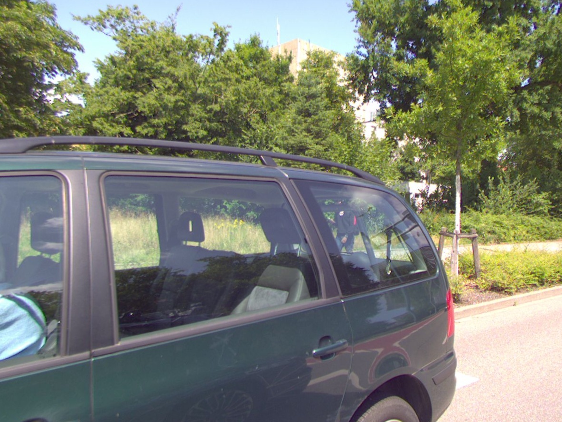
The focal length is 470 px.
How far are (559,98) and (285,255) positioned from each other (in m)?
24.7

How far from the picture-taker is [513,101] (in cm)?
2329

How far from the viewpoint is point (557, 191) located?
1055 inches

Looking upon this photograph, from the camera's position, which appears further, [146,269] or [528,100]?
[528,100]

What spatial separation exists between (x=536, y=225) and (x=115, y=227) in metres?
24.5

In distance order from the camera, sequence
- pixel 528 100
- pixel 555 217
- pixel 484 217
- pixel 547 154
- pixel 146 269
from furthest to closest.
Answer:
pixel 547 154 → pixel 555 217 → pixel 528 100 → pixel 484 217 → pixel 146 269

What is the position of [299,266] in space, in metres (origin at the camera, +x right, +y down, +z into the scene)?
(0.14, 0.41, 3.66)

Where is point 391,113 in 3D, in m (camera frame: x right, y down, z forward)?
(2.01, -1.71, 8.54)

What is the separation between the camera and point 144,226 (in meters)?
1.67

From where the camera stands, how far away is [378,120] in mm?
9057

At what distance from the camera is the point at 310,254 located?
3.71 meters

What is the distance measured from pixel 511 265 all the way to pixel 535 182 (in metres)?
17.1

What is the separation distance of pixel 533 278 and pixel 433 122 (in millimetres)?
3667

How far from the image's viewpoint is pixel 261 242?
2267mm

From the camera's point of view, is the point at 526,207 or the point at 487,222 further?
the point at 526,207

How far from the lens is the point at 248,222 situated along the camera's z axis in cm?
184

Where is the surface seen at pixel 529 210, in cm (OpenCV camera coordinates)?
(1263, 0, 2347)

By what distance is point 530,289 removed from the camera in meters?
9.06

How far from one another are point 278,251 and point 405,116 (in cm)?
575

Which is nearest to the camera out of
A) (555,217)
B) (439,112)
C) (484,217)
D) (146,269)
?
(146,269)

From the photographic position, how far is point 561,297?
8652mm

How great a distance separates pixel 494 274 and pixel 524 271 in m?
0.88

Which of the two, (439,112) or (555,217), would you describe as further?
(555,217)
